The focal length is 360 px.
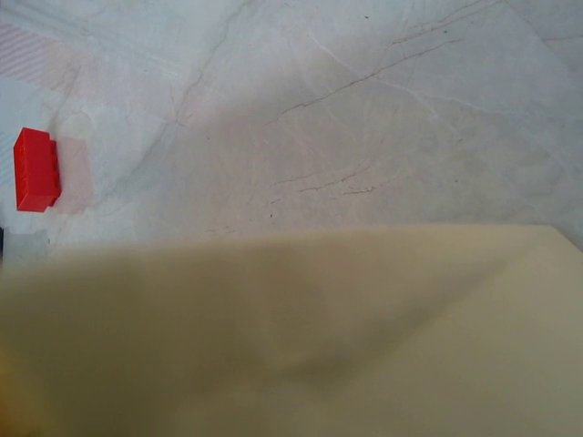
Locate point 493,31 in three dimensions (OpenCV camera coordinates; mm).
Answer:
(53, -48, 91)

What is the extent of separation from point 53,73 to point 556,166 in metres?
0.393

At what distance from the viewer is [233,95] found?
0.516 feet

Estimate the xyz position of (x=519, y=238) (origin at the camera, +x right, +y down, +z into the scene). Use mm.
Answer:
(55, 5, 84)

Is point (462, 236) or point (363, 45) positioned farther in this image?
point (363, 45)

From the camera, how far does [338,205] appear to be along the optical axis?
0.119 meters

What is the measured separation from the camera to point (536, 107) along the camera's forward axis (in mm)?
84

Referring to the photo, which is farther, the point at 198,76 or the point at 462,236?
the point at 198,76

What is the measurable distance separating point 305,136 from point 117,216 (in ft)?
0.497

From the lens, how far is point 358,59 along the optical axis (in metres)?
0.117

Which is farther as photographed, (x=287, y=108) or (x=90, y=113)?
(x=90, y=113)

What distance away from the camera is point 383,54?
0.364 feet

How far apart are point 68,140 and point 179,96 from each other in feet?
0.531

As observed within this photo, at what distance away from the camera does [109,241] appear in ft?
0.755

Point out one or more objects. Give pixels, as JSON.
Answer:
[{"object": "blurred cardboard panel", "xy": [291, 337]}]

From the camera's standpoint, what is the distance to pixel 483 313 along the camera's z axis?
8.8 centimetres

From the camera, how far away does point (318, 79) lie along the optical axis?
0.127m

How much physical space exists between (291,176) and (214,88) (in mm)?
67
